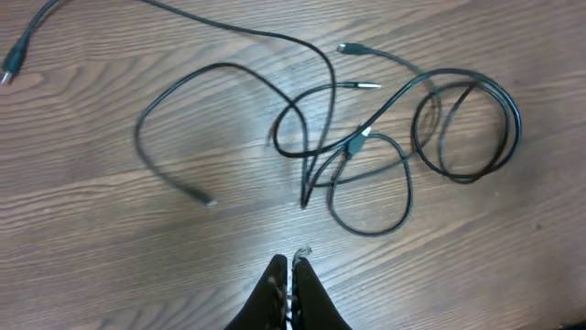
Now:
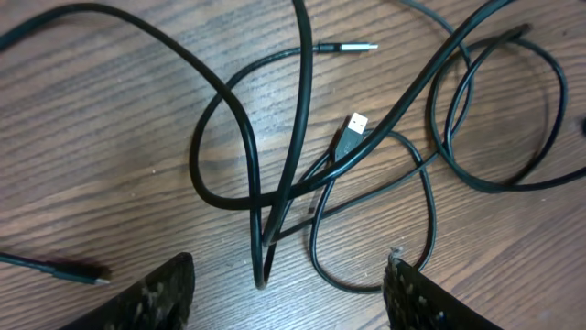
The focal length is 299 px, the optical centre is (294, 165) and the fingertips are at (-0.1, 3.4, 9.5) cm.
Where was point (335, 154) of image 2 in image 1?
[349, 148]
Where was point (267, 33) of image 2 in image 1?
[316, 75]
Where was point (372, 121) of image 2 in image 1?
[374, 129]
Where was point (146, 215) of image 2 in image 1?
[242, 169]
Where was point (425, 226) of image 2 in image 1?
[405, 200]
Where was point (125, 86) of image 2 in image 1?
[240, 100]
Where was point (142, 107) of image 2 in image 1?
[247, 111]
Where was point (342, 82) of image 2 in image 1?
[358, 105]
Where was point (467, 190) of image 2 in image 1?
[437, 180]
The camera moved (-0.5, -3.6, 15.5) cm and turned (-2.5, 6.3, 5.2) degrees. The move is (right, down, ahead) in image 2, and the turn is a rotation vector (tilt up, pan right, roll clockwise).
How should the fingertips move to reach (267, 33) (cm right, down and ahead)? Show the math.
Match in image 1: (316, 75)
Lens distortion: small
Corrected for the turn = (316, 75) rotated by (2.5, -6.3, -5.2) degrees = (274, 60)
Shift in y = 60 - 33 = 27 px
Pixels from centre = 60 - 165 = -105 px
Depth = (focal length × move down - pixels from centre × move ahead) / shift = (299 × (-3.6) - (-105) × 15.5) / 27 = (-1076.4 - (-1627.5)) / 27 = 551.1 / 27 = 20.4 cm
Right of the camera = (x - centre x) × depth / focal length = (267 - 294) × 20.4 / 299 = -1.8 cm
Down from the camera = (y - centre y) × depth / focal length = (33 - 165) × 20.4 / 299 = -9.0 cm
Offset = (right, down, depth) - fingertips = (-1.8, -9.0, 20.4) - (-0.1, 3.4, 9.5) = (-1.7, -12.4, 10.9) cm
Would the fingertips close on that exact spot? no
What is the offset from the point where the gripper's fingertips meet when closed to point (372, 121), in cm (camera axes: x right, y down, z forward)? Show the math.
Match in image 1: (374, 129)
Lens distortion: small
Corrected for the turn = (374, 129) rotated by (2.5, -6.3, -5.2) degrees = (336, 111)
Shift in x = 336 - 372 = -36 px
Pixels from centre = 336 - 294 = 42 px
Depth = (focal length × move right - pixels from centre × move ahead) / shift = (299 × (-0.5) - 42 × 15.5) / (-36) = (-149.5 - 651) / (-36) = -800.5 / (-36) = 22.2 cm
Right of the camera = (x - centre x) × depth / focal length = (372 - 294) × 22.2 / 299 = 5.8 cm
Down from the camera = (y - centre y) × depth / focal length = (121 - 165) × 22.2 / 299 = -3.3 cm
Offset = (right, down, depth) - fingertips = (5.8, -3.3, 22.2) - (-0.1, 3.4, 9.5) = (5.9, -6.7, 12.7) cm
Would the fingertips close on that exact spot? no
